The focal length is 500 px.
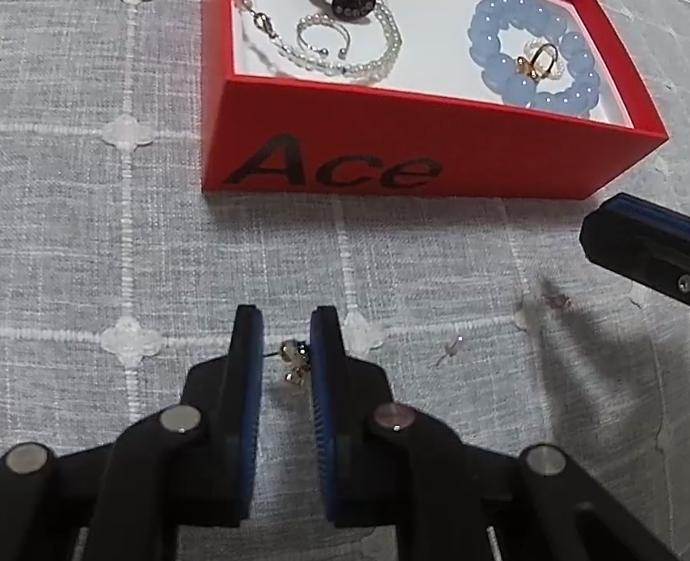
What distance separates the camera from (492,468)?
77 millimetres

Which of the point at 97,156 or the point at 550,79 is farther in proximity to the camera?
the point at 550,79

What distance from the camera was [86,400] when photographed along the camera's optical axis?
0.409 ft

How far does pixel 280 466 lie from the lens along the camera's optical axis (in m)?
0.140

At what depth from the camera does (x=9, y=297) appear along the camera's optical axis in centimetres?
12.3

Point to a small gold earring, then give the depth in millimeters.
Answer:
(293, 364), 149 millimeters

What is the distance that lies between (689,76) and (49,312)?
0.454 metres

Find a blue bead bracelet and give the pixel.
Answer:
(536, 65)

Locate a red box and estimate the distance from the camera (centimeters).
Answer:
[386,175], 16.2 centimeters

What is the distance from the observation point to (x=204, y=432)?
79mm

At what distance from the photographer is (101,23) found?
0.513 feet

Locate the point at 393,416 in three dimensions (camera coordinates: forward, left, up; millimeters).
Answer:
(83, -9, -23)

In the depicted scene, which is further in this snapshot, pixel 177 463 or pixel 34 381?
pixel 34 381

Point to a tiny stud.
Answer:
(448, 350)

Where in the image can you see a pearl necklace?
(305, 57)

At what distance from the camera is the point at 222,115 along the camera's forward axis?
0.116 meters

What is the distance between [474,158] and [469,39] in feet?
0.162

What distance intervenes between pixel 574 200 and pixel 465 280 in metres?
0.079

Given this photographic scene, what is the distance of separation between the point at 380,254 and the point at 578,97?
0.105 meters

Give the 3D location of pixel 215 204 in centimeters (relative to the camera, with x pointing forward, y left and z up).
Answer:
(15.5, 4.2, 2.4)

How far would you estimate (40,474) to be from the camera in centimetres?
6.3

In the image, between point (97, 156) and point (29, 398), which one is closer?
point (29, 398)
